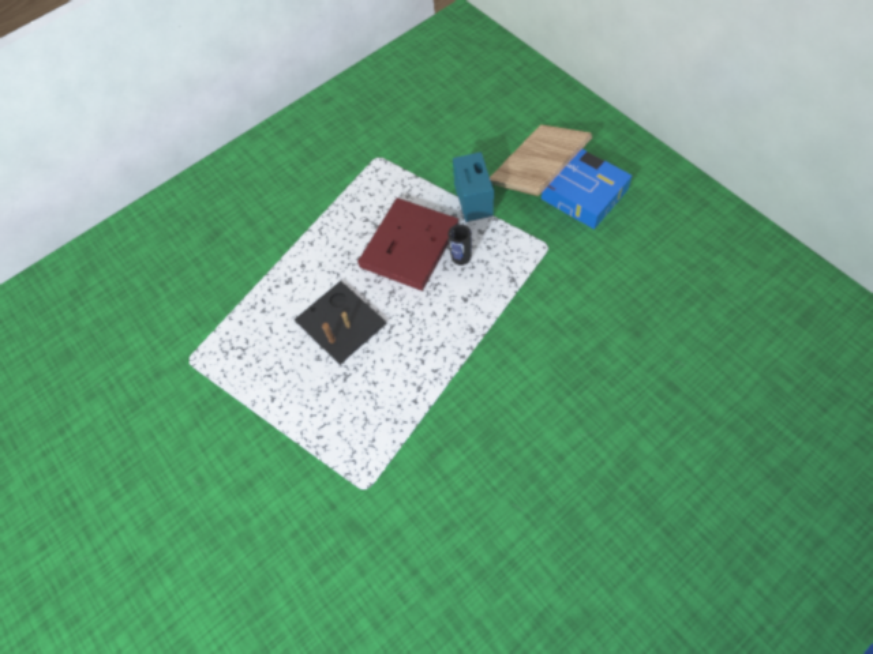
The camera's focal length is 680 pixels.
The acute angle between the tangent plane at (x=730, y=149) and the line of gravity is 0°.
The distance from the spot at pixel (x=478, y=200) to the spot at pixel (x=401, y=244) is 4.9 inches.
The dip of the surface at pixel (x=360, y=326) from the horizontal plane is 0°.
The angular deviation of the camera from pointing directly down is 28°.
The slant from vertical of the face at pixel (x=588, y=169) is 90°.
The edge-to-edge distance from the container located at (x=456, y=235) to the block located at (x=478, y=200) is 1.7 inches.
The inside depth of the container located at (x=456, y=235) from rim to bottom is 1.9 inches.
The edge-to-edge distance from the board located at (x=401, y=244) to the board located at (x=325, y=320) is 1.3 inches.
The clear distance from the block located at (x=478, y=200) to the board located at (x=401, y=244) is 0.4 inches.
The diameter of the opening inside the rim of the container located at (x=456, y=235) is 0.9 inches.
